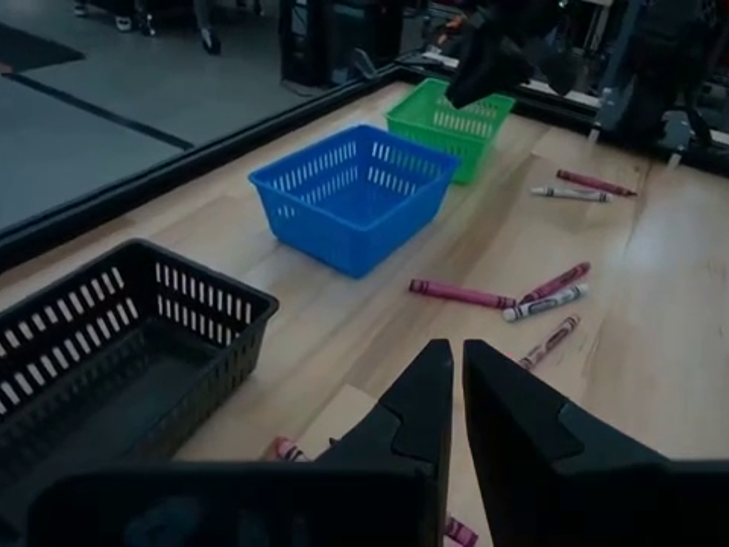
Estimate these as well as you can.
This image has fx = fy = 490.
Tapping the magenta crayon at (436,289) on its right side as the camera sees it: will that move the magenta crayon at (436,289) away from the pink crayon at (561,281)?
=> yes
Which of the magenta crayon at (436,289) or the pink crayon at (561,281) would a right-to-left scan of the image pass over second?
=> the magenta crayon
